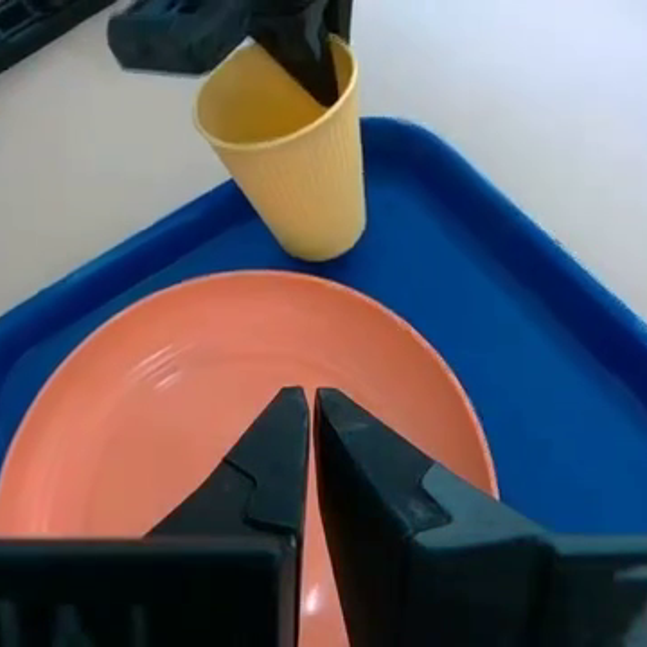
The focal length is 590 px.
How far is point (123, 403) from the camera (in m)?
0.340
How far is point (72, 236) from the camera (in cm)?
44.6
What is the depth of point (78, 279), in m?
0.368
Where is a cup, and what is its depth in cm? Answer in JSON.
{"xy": [295, 151], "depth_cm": 27.8}
